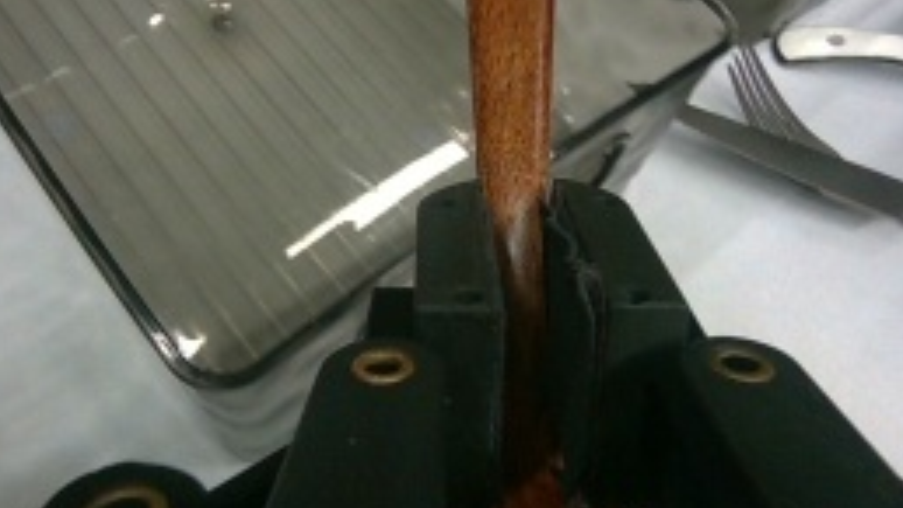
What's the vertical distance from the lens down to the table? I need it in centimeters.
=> 20.9 centimeters
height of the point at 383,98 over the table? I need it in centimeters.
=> 0.0 centimeters
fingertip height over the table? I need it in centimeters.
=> 10.7 centimeters
